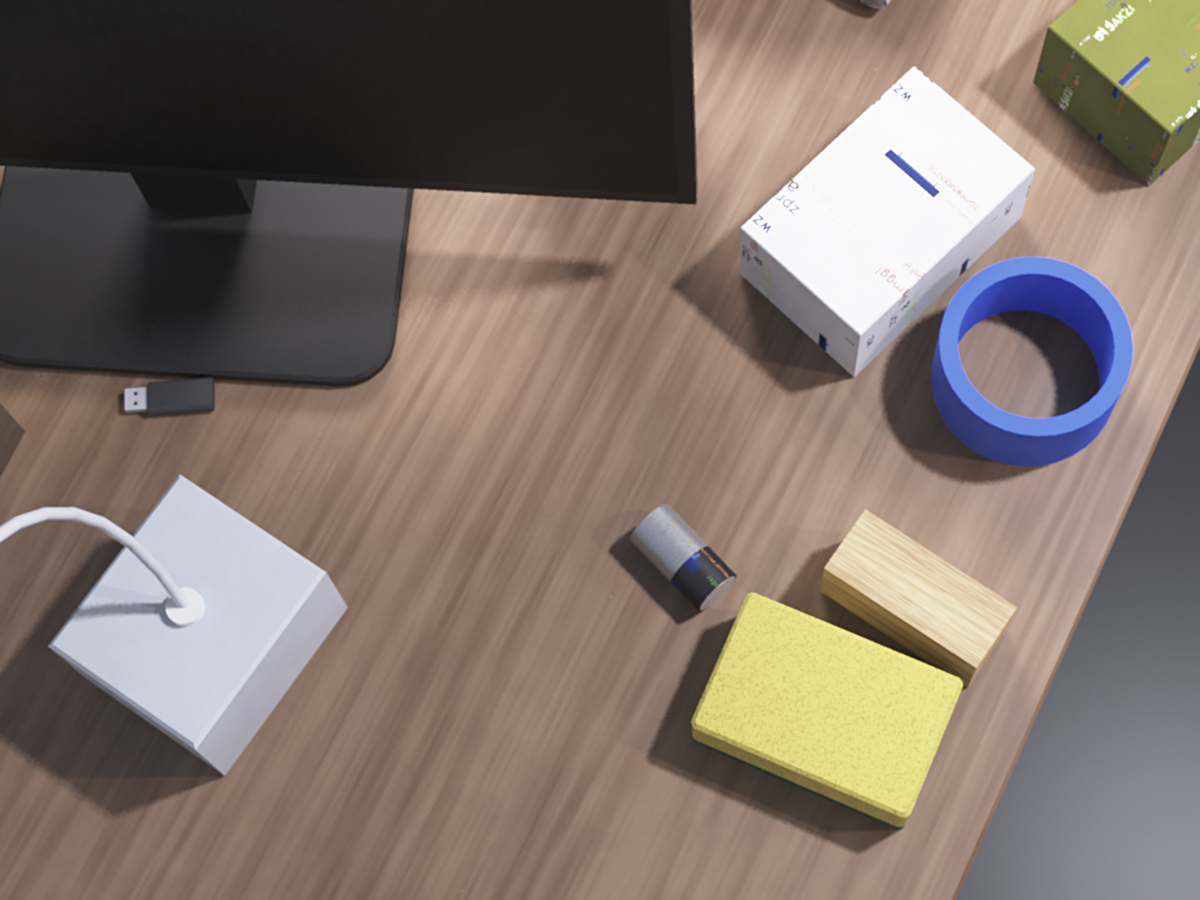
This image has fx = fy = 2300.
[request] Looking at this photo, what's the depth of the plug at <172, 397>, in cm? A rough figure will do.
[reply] 118 cm.
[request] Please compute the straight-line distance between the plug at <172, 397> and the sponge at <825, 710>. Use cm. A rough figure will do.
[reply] 37 cm.
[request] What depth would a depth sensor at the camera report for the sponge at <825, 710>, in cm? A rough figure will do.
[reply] 108 cm.
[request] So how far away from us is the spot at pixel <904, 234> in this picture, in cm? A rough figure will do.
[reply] 113 cm.
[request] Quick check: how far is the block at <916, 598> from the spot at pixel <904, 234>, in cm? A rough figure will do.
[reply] 18 cm.
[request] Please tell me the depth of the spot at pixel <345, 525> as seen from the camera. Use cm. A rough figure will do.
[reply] 116 cm.
